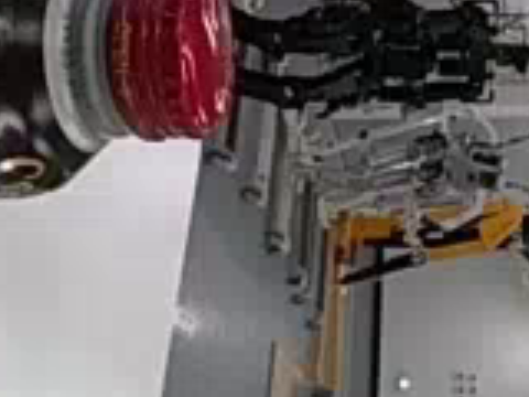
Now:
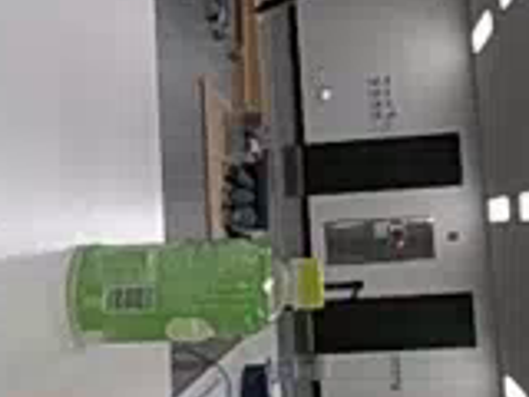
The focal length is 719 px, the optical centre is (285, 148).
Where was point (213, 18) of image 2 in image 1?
[294, 281]
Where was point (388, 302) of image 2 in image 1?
out of view
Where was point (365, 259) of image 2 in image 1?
out of view
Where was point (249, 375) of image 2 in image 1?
out of view
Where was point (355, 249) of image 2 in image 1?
out of view
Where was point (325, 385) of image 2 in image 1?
out of view
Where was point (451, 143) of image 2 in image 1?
out of view
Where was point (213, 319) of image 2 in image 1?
out of view
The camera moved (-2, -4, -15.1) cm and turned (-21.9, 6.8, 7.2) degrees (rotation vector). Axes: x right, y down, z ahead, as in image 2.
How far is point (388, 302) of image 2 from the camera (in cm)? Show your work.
Match in image 1: out of view, so can't triangulate
Depth ≈ 735.7 cm
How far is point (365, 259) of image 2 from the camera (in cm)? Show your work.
Match in image 1: out of view, so can't triangulate
Depth ≈ 741.2 cm
